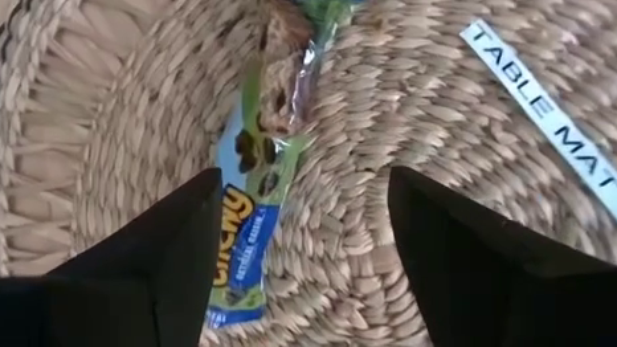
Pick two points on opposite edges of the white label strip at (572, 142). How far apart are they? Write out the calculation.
Actual size: about 1.0 cm
Opposite edges: (559, 154), (583, 134)
Apparent size = sqrt((583 - 559)^2 + (154 - 134)^2) = 31 px
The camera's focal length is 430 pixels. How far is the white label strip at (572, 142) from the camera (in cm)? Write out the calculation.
Depth = focal length * actual size / apparent size = 430 * 1.0 / 31 = 13.9 cm
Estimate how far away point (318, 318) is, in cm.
16.0
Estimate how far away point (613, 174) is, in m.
0.140
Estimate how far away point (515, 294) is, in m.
0.059
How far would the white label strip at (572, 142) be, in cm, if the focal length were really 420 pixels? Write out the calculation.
Depth = focal length * actual size / apparent size = 420 * 1.0 / 31 = 13.5 cm
